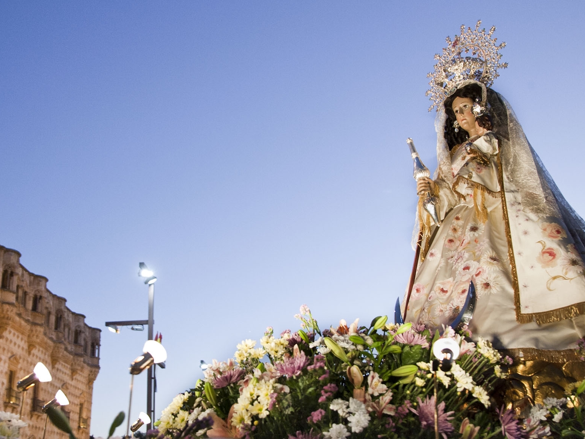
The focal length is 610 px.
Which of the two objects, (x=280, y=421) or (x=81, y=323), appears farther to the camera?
(x=81, y=323)

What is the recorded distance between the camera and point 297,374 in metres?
2.65

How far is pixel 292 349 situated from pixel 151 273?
1195 cm

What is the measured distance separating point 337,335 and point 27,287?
2780 centimetres

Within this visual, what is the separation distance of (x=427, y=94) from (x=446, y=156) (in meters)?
0.83

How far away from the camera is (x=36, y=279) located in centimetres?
2877

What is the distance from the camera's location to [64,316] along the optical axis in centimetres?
3248

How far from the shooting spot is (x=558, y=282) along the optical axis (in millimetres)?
4502

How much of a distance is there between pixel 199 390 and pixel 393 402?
112 centimetres

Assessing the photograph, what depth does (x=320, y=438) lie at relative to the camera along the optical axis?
93.1 inches

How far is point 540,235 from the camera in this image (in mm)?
4834

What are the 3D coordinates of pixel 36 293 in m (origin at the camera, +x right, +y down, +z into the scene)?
(-12.18, 3.52, 28.50)

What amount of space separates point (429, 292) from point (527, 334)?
2.80ft

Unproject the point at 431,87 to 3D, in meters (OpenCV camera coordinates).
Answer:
(1.45, -1.39, 6.47)

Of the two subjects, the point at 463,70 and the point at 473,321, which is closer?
the point at 473,321

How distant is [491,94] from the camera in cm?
599

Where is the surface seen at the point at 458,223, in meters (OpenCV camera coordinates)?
(1.44, 0.04, 5.40)

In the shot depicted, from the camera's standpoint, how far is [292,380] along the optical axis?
2.66 metres

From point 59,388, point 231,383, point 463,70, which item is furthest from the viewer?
point 59,388

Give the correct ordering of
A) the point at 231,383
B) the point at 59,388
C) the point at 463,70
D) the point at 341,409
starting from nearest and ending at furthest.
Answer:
the point at 341,409 < the point at 231,383 < the point at 463,70 < the point at 59,388

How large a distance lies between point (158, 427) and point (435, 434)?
4.89 feet

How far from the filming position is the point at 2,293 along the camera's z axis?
79.1 ft

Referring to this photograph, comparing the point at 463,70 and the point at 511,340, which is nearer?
the point at 511,340
